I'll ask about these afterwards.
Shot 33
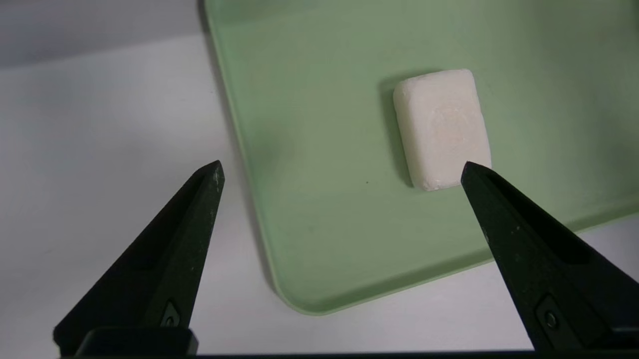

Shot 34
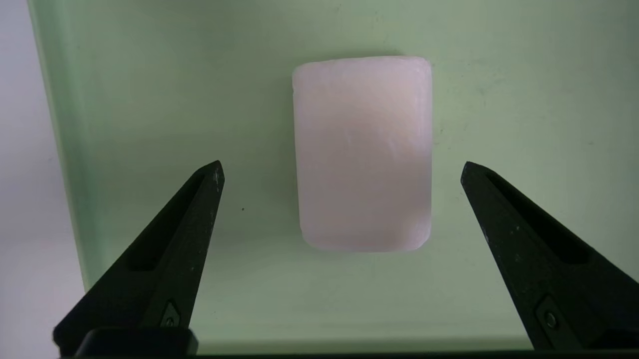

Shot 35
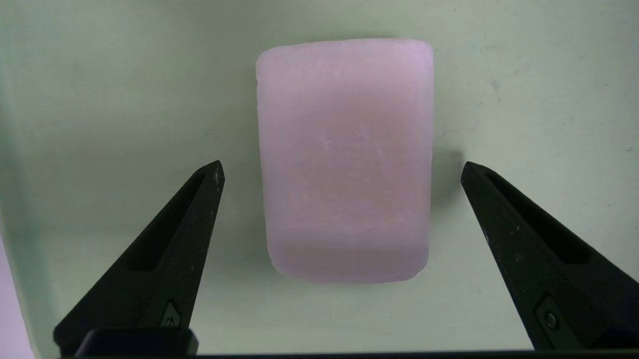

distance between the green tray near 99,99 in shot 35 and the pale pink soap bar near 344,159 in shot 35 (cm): 11.2
